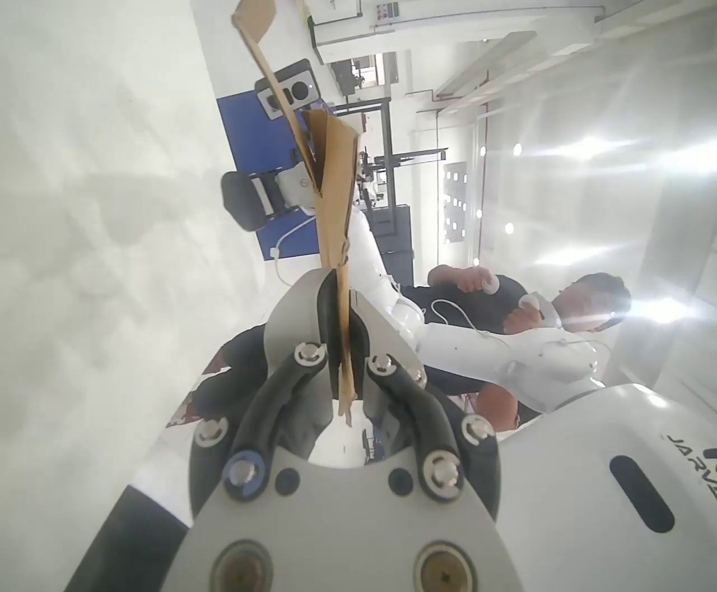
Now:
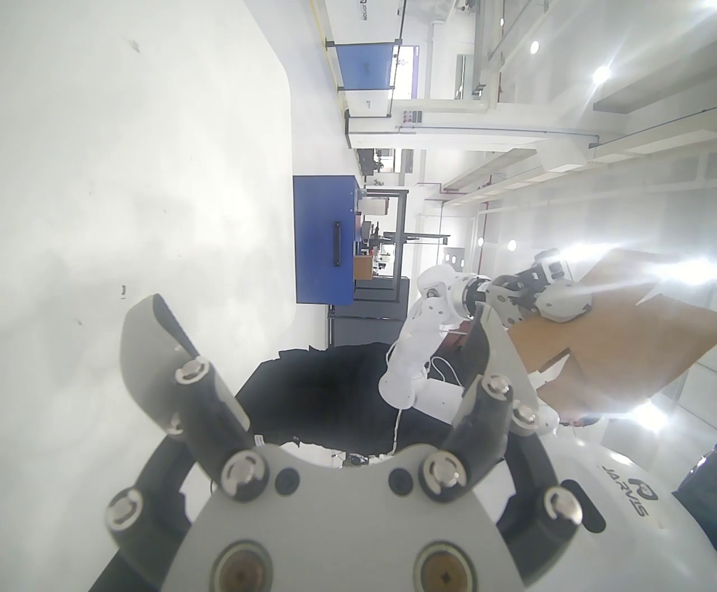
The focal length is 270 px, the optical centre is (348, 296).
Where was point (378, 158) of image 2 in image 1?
[358, 71]
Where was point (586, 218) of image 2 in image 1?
[598, 107]
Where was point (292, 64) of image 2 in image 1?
out of view
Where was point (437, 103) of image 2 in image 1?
out of view
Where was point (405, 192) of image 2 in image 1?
[387, 100]
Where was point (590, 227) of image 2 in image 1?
[602, 117]
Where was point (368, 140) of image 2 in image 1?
[342, 50]
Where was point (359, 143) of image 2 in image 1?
[331, 55]
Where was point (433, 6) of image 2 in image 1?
out of view
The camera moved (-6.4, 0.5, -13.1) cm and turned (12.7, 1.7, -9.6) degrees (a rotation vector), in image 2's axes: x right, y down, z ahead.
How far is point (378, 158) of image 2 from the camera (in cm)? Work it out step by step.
Same point in image 1: (358, 71)
Lens distortion: too large to triangulate
Estimated depth ≈ 765.4 cm
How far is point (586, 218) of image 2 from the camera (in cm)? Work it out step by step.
Same point in image 1: (598, 107)
Lens distortion: too large to triangulate
Estimated depth ≈ 562.8 cm
